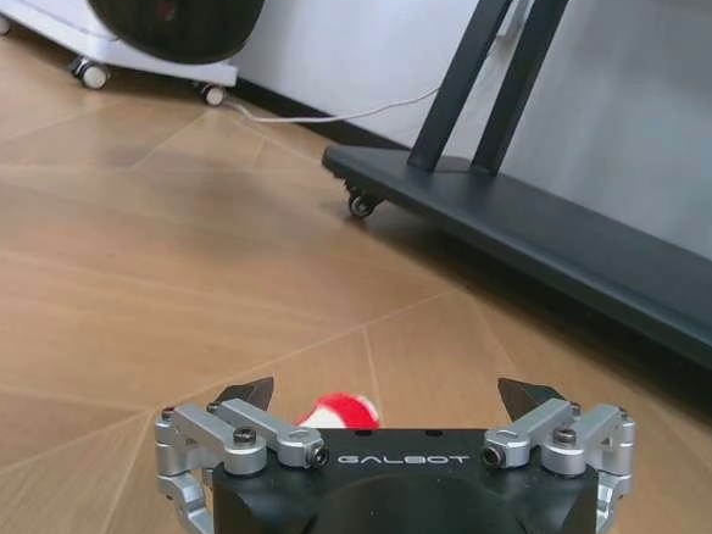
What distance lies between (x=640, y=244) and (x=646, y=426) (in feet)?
1.193

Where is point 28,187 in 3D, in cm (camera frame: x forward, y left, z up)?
(47.8, 32.7, 8.0)

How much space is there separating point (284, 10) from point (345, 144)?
408 mm

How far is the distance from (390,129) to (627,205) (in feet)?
1.739

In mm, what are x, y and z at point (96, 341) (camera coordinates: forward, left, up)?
(304, 166, -48)

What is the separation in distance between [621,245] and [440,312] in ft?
1.029

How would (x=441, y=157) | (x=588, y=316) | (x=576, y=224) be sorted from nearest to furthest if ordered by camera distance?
(x=588, y=316), (x=576, y=224), (x=441, y=157)

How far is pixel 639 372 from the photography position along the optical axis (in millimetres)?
495

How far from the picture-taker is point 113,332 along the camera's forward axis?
1.043ft

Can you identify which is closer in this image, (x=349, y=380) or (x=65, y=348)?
(x=65, y=348)

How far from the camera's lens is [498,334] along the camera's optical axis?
481 mm

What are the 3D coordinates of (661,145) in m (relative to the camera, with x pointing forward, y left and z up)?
(0.790, -0.513, 0.204)

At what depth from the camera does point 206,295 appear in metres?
0.391

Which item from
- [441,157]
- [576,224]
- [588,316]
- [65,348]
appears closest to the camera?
[65,348]

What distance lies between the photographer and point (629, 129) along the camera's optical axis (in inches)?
32.12

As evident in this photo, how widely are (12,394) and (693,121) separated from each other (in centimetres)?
93.6

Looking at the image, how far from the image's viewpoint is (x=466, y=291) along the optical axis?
561 mm

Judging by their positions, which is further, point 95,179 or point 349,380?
point 95,179

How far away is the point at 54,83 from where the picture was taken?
909 mm

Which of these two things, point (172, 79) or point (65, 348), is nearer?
point (65, 348)

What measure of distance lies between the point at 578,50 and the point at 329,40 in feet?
1.953

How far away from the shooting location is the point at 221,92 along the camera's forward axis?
1173mm

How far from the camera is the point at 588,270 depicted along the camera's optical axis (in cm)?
47.6
